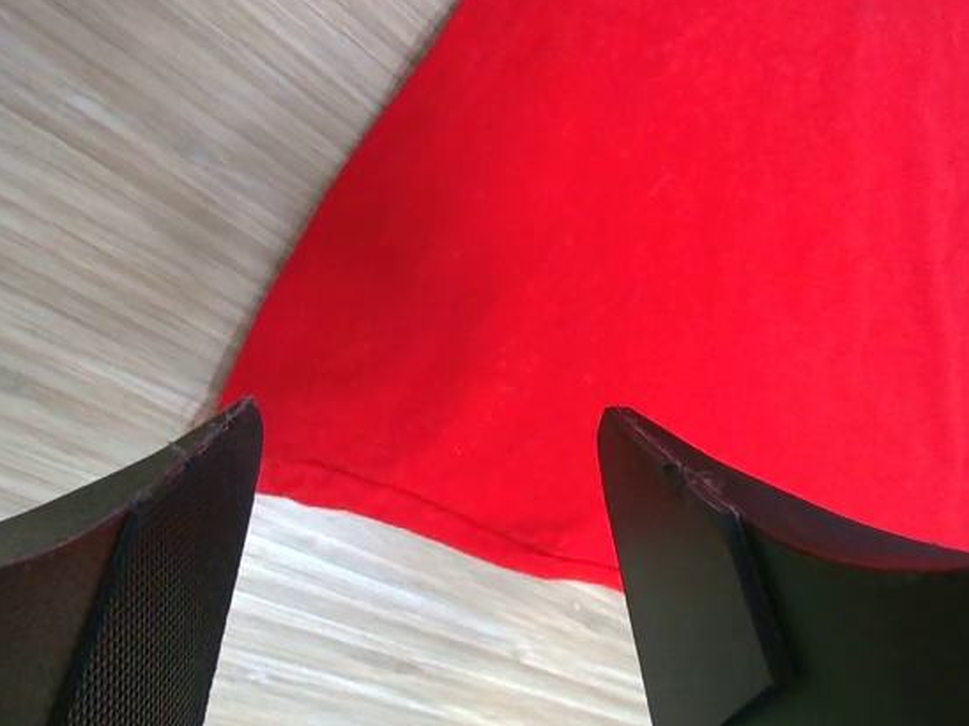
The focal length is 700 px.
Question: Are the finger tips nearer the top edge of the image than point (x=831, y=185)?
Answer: No.

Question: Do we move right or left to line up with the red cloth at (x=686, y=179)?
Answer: right

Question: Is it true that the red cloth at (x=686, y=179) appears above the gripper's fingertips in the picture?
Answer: Yes.

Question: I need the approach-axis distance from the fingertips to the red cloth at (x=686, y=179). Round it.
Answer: The red cloth at (x=686, y=179): 4 in.

